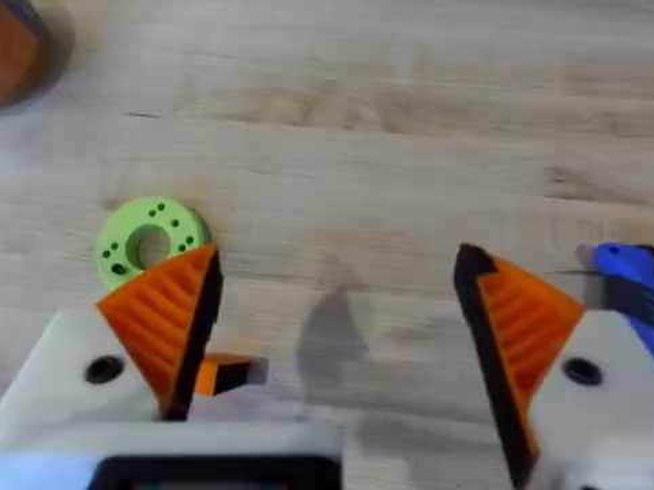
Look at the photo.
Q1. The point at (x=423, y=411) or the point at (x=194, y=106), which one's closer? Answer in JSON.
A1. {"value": "point at (x=423, y=411)"}

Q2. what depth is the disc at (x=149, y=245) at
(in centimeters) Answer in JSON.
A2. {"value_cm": 41.9}

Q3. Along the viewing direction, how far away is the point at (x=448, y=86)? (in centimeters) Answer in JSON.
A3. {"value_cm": 42.5}

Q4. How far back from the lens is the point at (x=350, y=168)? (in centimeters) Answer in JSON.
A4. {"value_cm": 41.9}

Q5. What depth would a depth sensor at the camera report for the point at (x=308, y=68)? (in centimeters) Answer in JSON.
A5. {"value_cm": 44.1}

